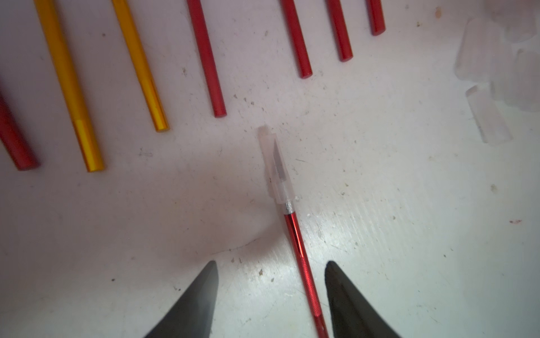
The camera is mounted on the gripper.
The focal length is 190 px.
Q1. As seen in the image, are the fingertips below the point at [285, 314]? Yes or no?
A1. no

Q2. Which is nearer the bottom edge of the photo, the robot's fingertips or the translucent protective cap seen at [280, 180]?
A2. the robot's fingertips

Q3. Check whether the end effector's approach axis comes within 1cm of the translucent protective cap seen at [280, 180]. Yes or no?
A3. no

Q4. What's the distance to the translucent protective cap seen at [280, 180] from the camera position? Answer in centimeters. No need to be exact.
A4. 12cm

